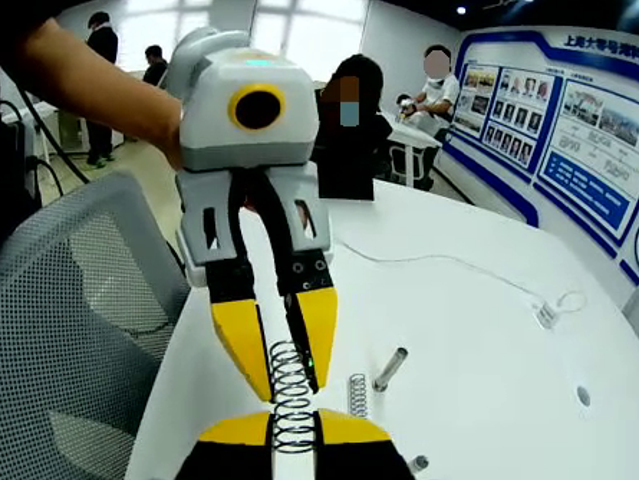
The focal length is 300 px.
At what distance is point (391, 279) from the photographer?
44.4 centimetres

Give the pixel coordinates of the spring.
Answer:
(289,404)

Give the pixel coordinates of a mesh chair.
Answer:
[20,390]

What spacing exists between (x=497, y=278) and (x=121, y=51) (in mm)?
5522

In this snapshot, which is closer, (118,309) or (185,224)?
(185,224)

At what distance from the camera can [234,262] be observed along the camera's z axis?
5.58 inches

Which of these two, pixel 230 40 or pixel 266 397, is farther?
pixel 230 40

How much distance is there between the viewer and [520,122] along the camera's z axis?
8.281 feet

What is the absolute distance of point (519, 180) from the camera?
2581 mm

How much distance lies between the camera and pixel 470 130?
11.650ft

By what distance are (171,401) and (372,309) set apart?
0.261 meters

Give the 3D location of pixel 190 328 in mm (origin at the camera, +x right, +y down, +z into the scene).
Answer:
(-136, 92, 289)

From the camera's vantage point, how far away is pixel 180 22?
11.052ft

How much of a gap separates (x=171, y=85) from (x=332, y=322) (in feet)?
0.501

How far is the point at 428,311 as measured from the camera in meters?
0.398

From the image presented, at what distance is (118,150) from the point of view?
9.763ft

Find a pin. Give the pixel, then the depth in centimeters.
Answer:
[391,368], 25.7 centimeters

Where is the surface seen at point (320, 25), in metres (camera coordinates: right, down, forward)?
(0.089, -3.166, 3.638)

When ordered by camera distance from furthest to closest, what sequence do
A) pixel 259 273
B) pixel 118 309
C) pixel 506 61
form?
pixel 506 61 > pixel 259 273 > pixel 118 309

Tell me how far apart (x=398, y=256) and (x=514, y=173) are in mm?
2973
